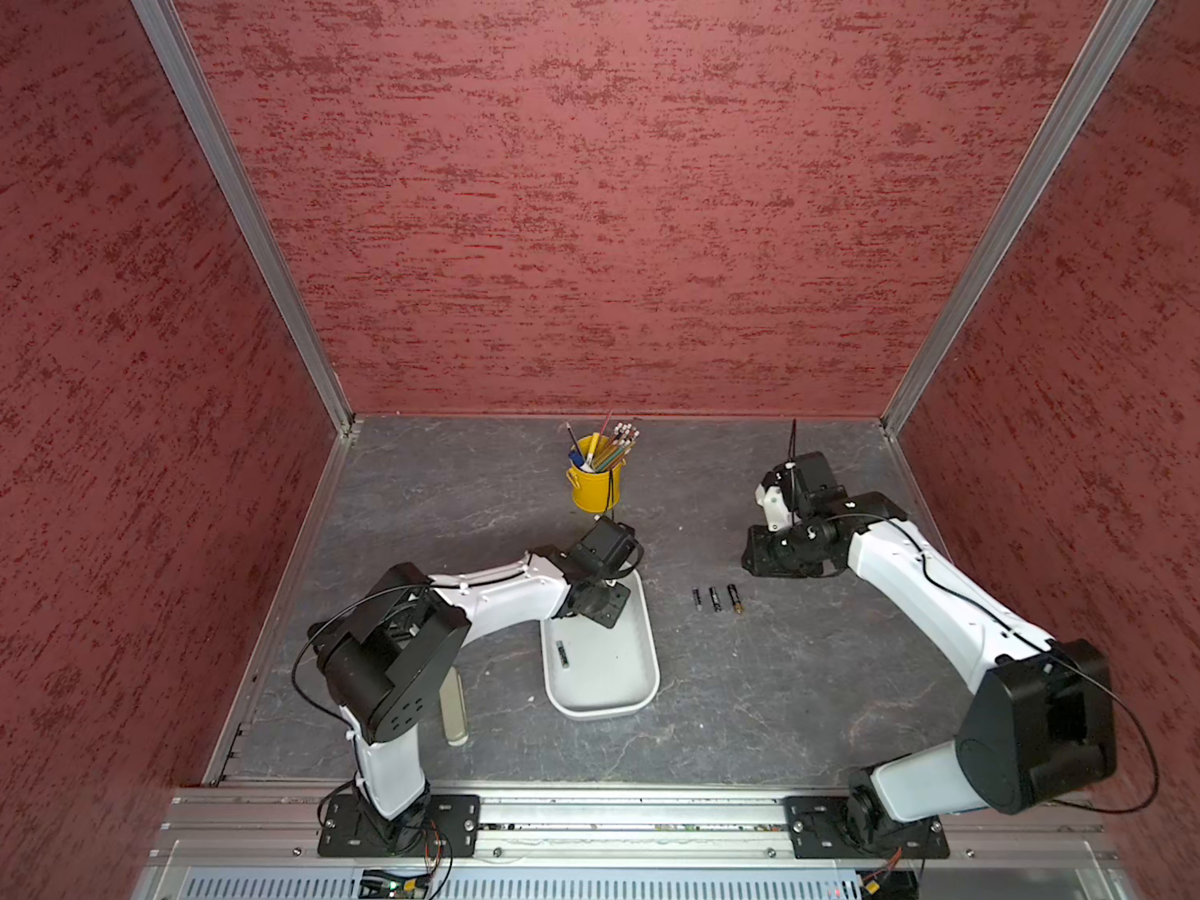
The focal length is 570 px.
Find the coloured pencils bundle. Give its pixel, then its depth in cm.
(604, 450), 100.6 cm
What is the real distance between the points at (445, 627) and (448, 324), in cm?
74.8
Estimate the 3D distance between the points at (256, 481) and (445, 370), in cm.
40.4
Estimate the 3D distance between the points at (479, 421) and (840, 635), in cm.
80.8
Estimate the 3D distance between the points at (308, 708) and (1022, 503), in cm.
101.8
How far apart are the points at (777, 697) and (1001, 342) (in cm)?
69.6
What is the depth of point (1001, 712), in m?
0.433
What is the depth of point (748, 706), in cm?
86.1
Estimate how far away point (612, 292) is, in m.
1.028
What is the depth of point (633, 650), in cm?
91.0
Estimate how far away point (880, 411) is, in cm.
126.5
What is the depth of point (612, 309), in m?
1.059
